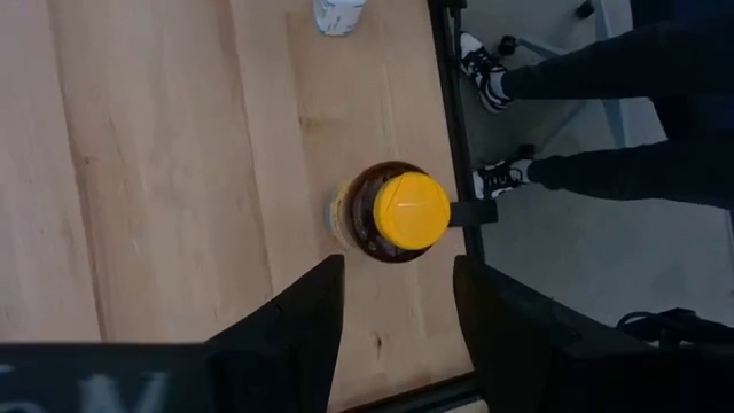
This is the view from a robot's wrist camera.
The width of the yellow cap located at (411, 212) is 4.7 cm.
